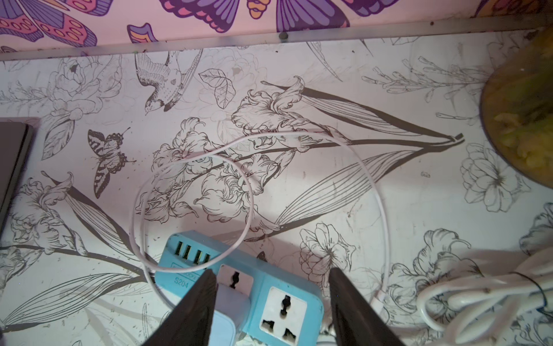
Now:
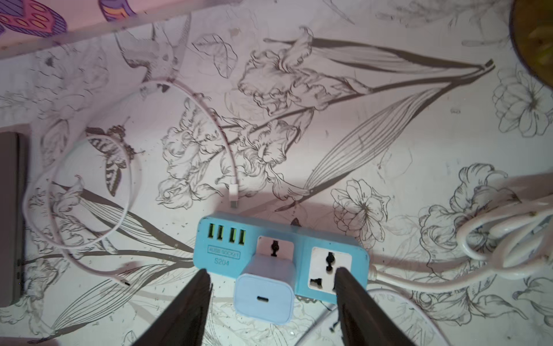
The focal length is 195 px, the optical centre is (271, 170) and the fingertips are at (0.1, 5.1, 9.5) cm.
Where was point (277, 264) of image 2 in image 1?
[233, 297]
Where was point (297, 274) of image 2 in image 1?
[251, 311]
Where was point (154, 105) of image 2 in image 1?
[154, 121]
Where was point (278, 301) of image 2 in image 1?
[220, 336]
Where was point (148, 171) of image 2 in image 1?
[135, 180]
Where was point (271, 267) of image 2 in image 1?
[227, 299]
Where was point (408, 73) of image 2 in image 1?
[385, 133]
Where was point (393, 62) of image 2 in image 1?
[372, 120]
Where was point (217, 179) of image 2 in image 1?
[196, 199]
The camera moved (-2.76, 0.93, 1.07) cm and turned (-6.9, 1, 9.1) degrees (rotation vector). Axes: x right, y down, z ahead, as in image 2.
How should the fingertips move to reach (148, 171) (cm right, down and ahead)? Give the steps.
Match in image 1: (135, 180)
Lens distortion: small
Without the rotation = (135, 180) rotated by (6.9, -1, -9.1) degrees = (132, 178)
Shift in x = 132 - 148 = -16 px
Pixels from centre = 132 - 271 = -139 px
Depth = (focal length * move right - pixels from centre * move ahead) / shift = (195 * (-2.76) - (-139) * 1.07) / (-16) = (-538.2 - (-148.73)) / (-16) = -389.47 / (-16) = 24.3 cm
Right of the camera = (x - centre x) * depth / focal length = (148 - 271) * 24.3 / 195 = -15.3 cm
Down from the camera = (y - centre y) * depth / focal length = (171 - 170) * 24.3 / 195 = 0.1 cm
Offset = (right, down, depth) - fingertips = (-15.3, 0.1, 24.3) - (0.1, 5.1, 9.5) = (-15.4, -5.0, 14.8) cm
Would closing now pinch that exact spot? no
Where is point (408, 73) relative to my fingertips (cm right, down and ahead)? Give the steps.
Match in image 1: (385, 133)
Lens distortion: small
Without the rotation = (385, 133) rotated by (6.9, -1, -9.1) degrees = (375, 91)
Shift in x = 375 - 408 = -33 px
Pixels from centre = 375 - 271 = 104 px
Depth = (focal length * move right - pixels from centre * move ahead) / shift = (195 * (-2.76) - 104 * 1.07) / (-33) = (-538.2 - 111.28) / (-33) = -649.48 / (-33) = 19.7 cm
Right of the camera: about 13.9 cm
Down from the camera: about -9.1 cm
Offset = (right, down, depth) - fingertips = (13.9, -9.1, 19.7) - (0.1, 5.1, 9.5) = (13.8, -14.2, 10.2) cm
Would closing now pinch that exact spot? no
